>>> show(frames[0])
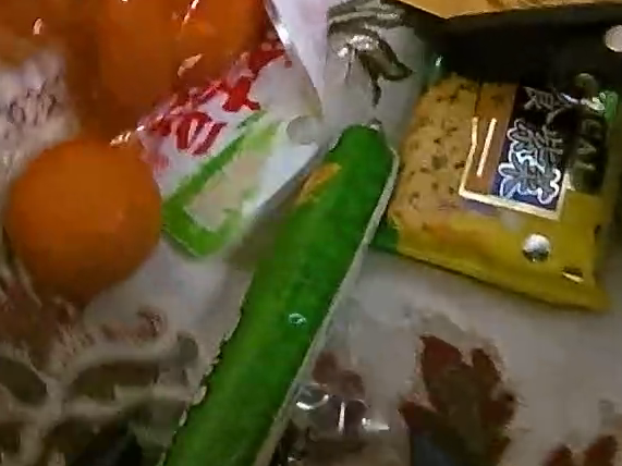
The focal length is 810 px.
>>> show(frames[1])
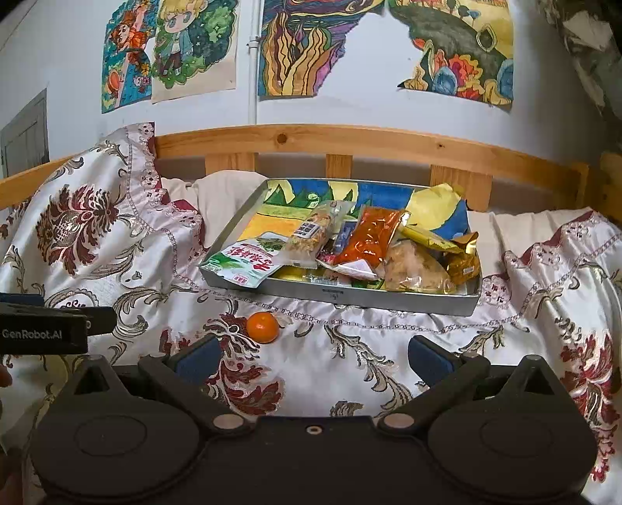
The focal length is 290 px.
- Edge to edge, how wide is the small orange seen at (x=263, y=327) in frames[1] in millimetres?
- 35 mm
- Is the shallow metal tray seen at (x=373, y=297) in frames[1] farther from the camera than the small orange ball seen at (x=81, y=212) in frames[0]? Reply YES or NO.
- YES
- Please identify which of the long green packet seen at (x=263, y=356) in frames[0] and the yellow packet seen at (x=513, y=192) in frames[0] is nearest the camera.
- the long green packet
